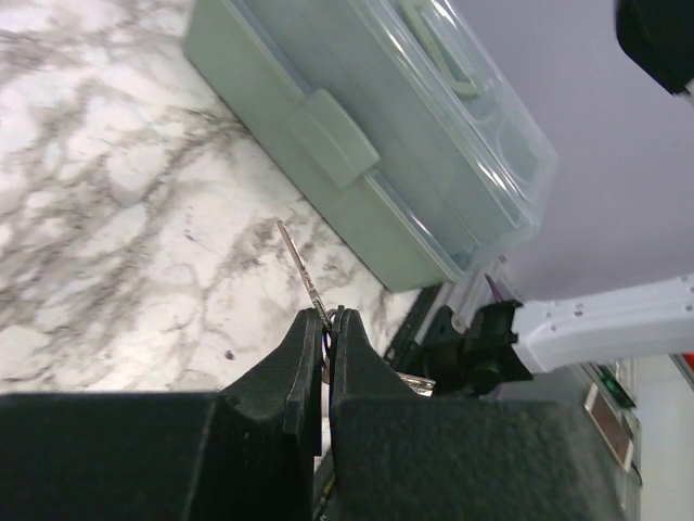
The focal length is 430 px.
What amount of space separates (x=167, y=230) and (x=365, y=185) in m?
0.203

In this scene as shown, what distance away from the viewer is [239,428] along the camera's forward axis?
1.68 inches

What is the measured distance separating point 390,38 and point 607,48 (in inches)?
13.00

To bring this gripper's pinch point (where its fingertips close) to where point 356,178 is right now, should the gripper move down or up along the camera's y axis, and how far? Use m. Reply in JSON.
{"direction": "up", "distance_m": 0.109}

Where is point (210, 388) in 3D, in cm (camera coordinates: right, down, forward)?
(-12.6, 11.0, 38.2)

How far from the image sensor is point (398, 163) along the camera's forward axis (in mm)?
438

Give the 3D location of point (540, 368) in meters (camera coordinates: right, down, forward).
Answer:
(0.195, 0.105, 0.435)

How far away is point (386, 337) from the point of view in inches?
21.19

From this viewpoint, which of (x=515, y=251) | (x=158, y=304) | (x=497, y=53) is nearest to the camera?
(x=158, y=304)

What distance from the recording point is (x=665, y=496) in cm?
94.2

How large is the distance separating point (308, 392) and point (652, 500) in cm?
115.0

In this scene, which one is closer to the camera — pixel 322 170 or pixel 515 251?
pixel 322 170

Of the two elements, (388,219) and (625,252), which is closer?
(388,219)

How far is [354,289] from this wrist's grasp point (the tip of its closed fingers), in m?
0.382

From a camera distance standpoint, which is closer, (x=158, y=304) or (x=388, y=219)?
(x=158, y=304)

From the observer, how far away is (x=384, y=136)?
0.427m

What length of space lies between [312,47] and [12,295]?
0.332m

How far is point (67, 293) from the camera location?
337mm

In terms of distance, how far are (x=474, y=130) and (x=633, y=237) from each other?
1.325 feet

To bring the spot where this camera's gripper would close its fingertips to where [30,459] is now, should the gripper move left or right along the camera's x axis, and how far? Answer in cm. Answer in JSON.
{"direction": "left", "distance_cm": 1.6}

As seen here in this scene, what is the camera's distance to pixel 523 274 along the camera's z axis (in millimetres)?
773

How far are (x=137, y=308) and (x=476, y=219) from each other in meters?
0.335

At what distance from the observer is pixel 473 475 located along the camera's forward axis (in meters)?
0.030

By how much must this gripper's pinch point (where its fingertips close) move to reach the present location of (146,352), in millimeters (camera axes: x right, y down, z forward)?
(-166, 54, 210)

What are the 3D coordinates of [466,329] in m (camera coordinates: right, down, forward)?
(0.173, 0.094, 0.632)

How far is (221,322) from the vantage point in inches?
16.11

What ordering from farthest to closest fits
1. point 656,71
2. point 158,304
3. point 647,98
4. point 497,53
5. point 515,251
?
1. point 515,251
2. point 497,53
3. point 647,98
4. point 158,304
5. point 656,71
